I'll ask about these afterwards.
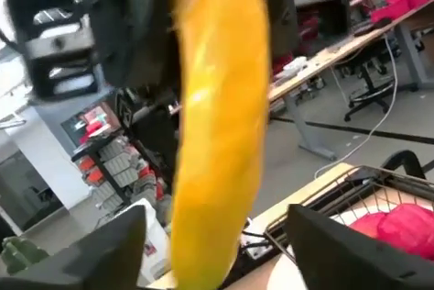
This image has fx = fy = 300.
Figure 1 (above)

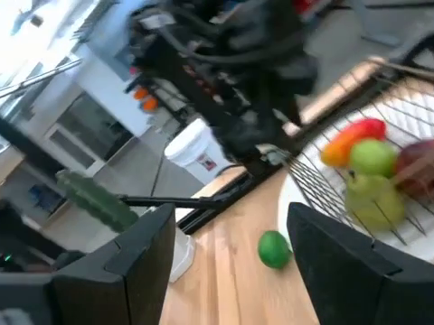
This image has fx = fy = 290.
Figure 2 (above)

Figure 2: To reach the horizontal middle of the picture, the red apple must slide left.
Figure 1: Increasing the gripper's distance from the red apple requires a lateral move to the left.
